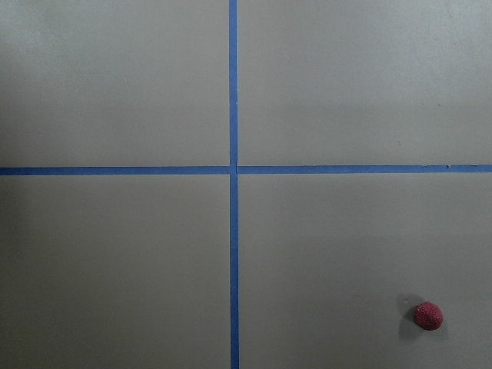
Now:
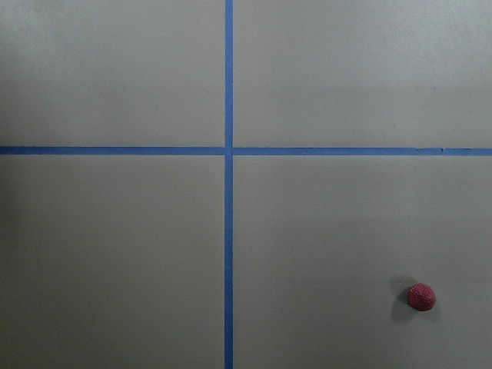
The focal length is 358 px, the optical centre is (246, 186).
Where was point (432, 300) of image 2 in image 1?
[439, 319]
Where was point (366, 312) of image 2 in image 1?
[372, 331]
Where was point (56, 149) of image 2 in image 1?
[62, 169]
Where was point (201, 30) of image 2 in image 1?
[205, 49]
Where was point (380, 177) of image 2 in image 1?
[385, 194]
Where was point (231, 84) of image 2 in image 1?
[236, 103]
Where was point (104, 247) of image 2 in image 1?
[110, 267]
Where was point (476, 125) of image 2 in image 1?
[481, 142]
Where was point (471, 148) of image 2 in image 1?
[477, 165]
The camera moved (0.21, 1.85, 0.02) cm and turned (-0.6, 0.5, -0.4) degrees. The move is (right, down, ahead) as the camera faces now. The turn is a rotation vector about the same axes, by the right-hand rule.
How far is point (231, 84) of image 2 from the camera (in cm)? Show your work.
Same point in image 1: (236, 103)
Lens distortion: small
Without the rotation = (236, 103) rotated by (0.6, -0.5, 0.4) degrees = (233, 99)
Shift in y = 99 - 84 = 15 px
Pixels from centre = 99 - 186 = -87 px
Depth = (focal length × move down - pixels from centre × move ahead) / shift = (358 × 1.85 - (-87) × 0.02) / 15 = (662.3 - (-1.74)) / 15 = 664.04 / 15 = 44.3 cm
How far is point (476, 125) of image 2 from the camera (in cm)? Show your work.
Same point in image 1: (481, 142)
Lens distortion: small
Without the rotation = (481, 142) rotated by (0.6, -0.5, 0.4) degrees = (477, 140)
Shift in y = 140 - 125 = 15 px
Pixels from centre = 140 - 186 = -46 px
Depth = (focal length × move down - pixels from centre × move ahead) / shift = (358 × 1.85 - (-46) × 0.02) / 15 = (662.3 - (-0.92)) / 15 = 663.22 / 15 = 44.2 cm
